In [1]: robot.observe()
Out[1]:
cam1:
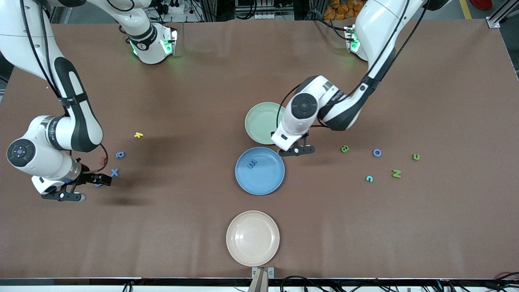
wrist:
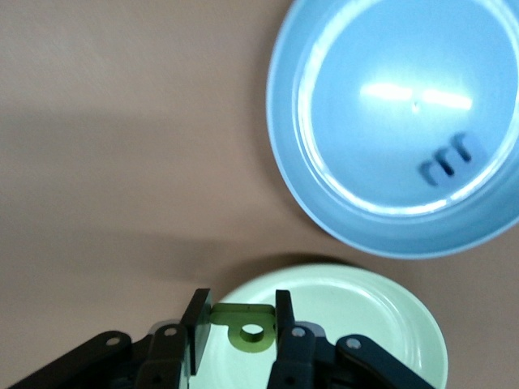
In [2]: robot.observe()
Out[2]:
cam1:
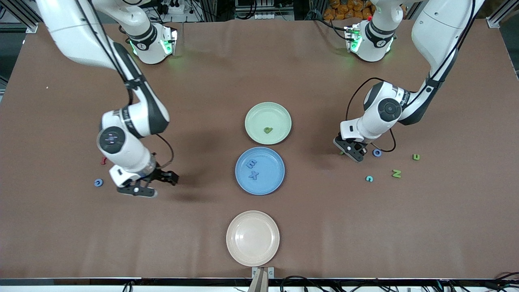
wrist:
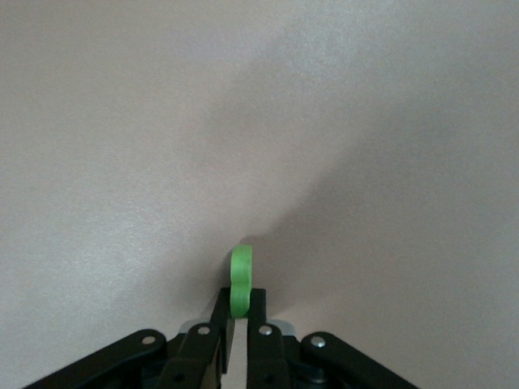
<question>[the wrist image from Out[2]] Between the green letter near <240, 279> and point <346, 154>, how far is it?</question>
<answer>Around 8.0 cm, point to point.</answer>
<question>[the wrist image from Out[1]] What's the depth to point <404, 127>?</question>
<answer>The depth is 20.7 cm.</answer>
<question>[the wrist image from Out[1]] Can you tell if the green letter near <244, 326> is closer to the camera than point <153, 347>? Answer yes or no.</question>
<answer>No</answer>
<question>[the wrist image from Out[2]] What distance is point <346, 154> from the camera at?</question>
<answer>15.8 cm, roughly.</answer>
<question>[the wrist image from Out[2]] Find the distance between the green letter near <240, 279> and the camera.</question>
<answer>The green letter near <240, 279> sits about 14.2 cm away.</answer>
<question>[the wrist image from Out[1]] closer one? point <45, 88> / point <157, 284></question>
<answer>Point <45, 88> is the nearer one.</answer>
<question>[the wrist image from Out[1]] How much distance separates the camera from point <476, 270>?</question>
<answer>Estimated at 24.3 cm.</answer>
